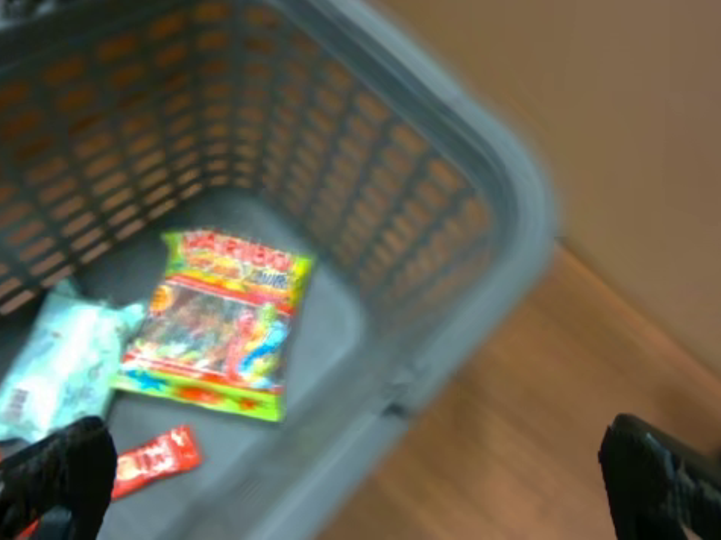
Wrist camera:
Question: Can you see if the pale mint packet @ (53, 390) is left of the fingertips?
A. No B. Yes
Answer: B

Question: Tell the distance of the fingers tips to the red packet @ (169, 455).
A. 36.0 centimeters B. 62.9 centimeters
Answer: A

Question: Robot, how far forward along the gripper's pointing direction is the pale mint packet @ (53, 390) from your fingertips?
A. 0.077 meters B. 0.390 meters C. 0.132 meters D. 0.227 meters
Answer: D

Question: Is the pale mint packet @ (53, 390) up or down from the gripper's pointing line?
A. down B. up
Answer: A

